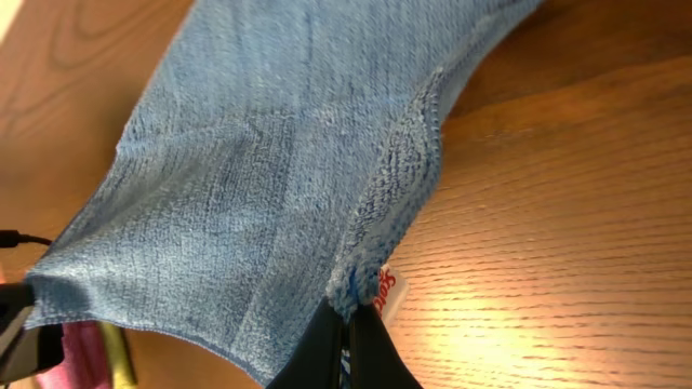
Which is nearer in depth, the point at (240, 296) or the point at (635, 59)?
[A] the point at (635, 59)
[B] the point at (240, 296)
[A]
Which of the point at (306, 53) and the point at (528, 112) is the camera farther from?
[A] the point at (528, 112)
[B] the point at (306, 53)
[B]
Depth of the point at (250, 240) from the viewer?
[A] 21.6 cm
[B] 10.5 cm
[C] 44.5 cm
[A]
